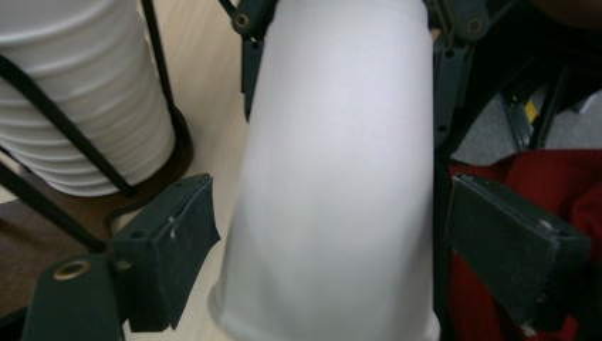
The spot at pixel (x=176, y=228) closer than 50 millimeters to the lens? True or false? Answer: false
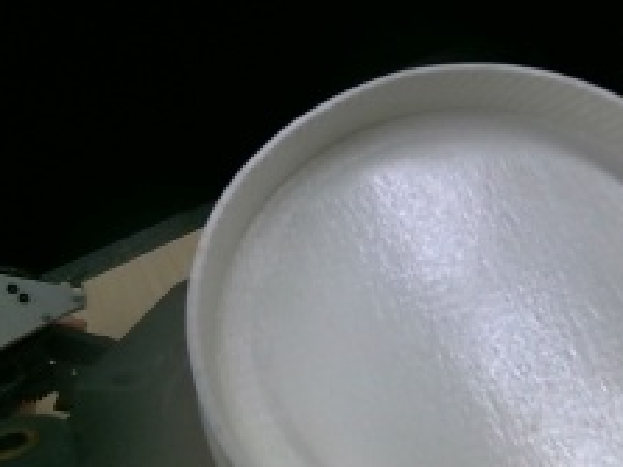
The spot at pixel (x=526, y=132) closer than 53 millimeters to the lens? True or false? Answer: false
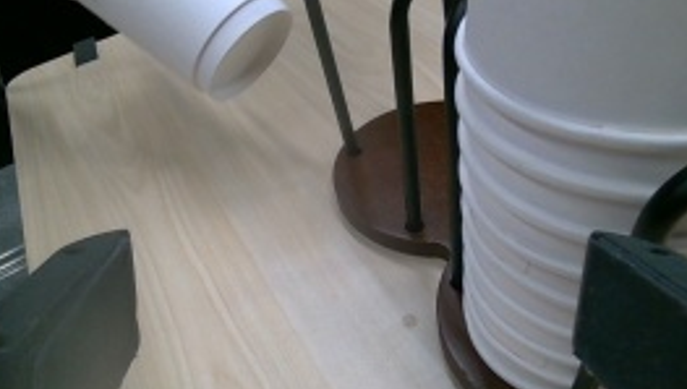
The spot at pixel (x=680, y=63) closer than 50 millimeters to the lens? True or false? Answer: false
